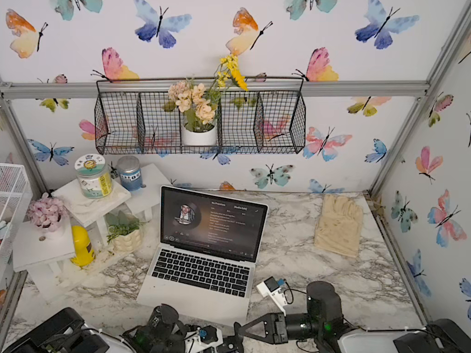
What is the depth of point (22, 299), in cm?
97.4
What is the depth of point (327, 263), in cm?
105.0
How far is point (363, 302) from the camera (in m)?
0.972
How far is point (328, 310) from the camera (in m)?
0.703
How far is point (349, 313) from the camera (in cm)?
94.8
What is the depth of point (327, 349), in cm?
69.3
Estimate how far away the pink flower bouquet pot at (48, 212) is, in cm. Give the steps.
Actual span: about 8.2 cm
Opposite edges: (36, 225), (61, 200)
Span in pixels = sqrt((61 - 36)^2 + (225 - 200)^2) = 35 px
Focal length: about 350 px
Depth = focal length * actual span / span in pixels = 350 * 8.2 / 35 = 82.0 cm
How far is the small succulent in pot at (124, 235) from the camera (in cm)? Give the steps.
Actual span: about 10.8 cm
Opposite edges: (106, 235), (142, 235)
Span in pixels = 142 - 106 = 36 px
Depth = focal length * actual span / span in pixels = 350 * 10.8 / 36 = 105.0 cm
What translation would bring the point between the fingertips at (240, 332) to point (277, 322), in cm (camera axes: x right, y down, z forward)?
7.4, -3.5, -4.8
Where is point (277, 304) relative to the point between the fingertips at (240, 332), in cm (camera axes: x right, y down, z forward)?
8.3, -6.6, -1.3
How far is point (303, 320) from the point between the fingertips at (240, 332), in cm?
14.3
